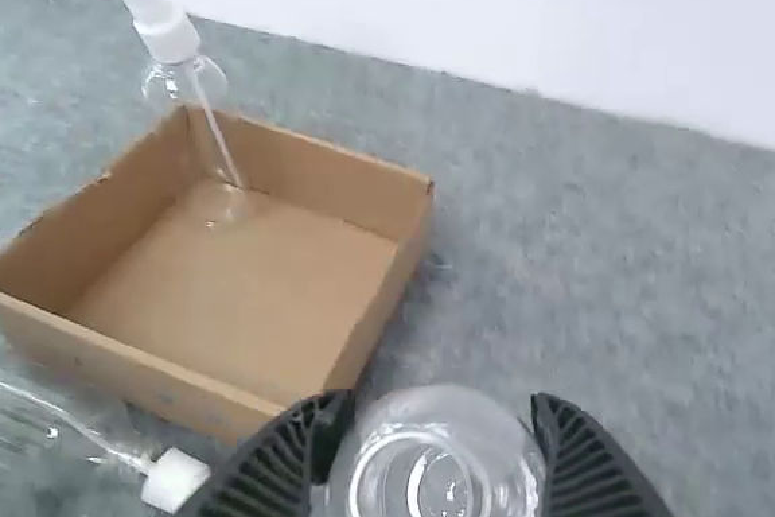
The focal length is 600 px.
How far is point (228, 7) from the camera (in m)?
0.495
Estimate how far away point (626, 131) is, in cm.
47.0
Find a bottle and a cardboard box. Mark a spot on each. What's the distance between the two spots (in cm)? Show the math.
Bottle: at (180, 76), depth ≈ 28.9 cm
Cardboard box: at (219, 325), depth ≈ 31.7 cm
Offset across the image ≈ 12.0 cm
Depth offset = 31.7 - 28.9 = 2.8 cm
Distance = √(offset across the image² + depth offset²) = √(12.0² + 2.8²) = 12.3 cm
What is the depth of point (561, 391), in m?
0.317
